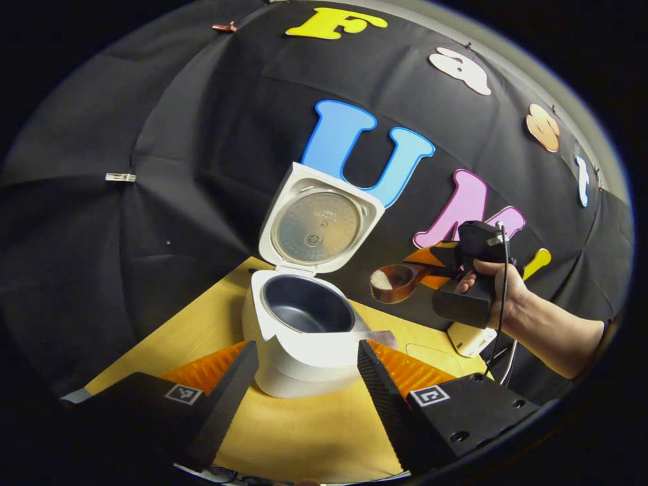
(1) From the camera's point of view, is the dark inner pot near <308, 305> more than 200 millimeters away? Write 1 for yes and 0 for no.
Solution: 1
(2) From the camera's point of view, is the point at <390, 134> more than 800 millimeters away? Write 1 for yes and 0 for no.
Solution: 0
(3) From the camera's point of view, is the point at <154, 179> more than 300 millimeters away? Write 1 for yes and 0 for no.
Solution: 1
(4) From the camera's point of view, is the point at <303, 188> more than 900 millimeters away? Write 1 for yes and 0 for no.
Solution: 0
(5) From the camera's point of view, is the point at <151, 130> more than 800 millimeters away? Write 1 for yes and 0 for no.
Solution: 0
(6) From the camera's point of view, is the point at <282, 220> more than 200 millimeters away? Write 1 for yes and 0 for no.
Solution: 1
